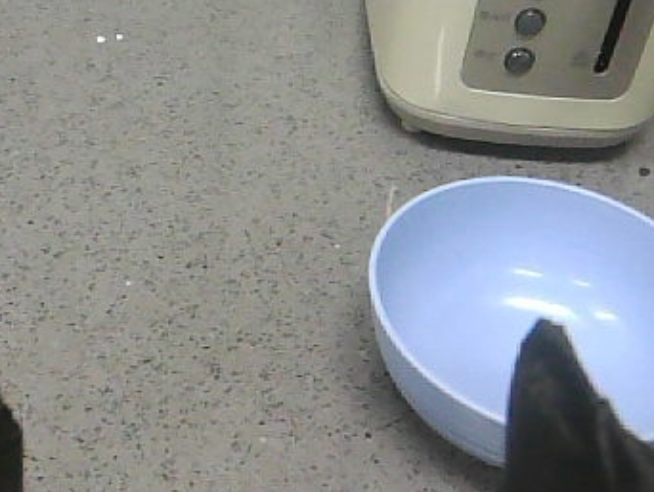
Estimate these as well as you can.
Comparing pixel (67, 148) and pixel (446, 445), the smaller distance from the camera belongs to pixel (446, 445).
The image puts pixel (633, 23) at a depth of 447 millimeters.
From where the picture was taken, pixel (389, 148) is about 502 millimeters away.
